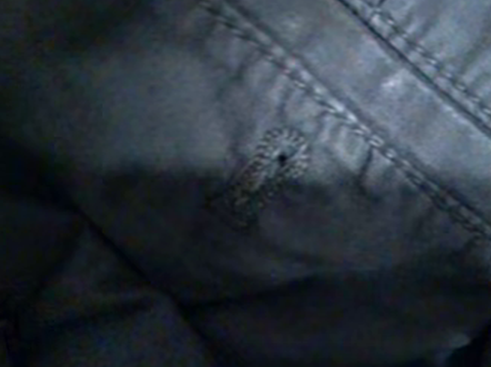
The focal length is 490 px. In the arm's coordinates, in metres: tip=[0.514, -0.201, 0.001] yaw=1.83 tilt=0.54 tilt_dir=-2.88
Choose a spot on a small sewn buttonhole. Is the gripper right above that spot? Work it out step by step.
Small sewn buttonhole: at (262, 175)
Where the gripper would land: (246, 329)
Gap right in the image ≈ 0.003 m
Gap up in the image ≈ 0.032 m
Image right, in the arm's axes = (cos(yaw), sin(yaw)) = (cos(1.83), sin(1.83)) = (-0.256, 0.967)
Image up, in the arm's axes = (-sin(yaw), cos(yaw)) = (-0.967, -0.256)
Move = gap right * image right + gap up * image up = 0.003 * (-0.256, 0.967) + 0.032 * (-0.967, -0.256) = (-0.032, -0.005) m
New position = tip + move = (0.514, -0.201) + (-0.032, -0.005) = (0.482, -0.206) m
Length of the move = sqrt((-0.032)^2 + (-0.005)^2) = 0.032 m
Lined up (within 0.02 m)? 0.032 >= 0.02, so no
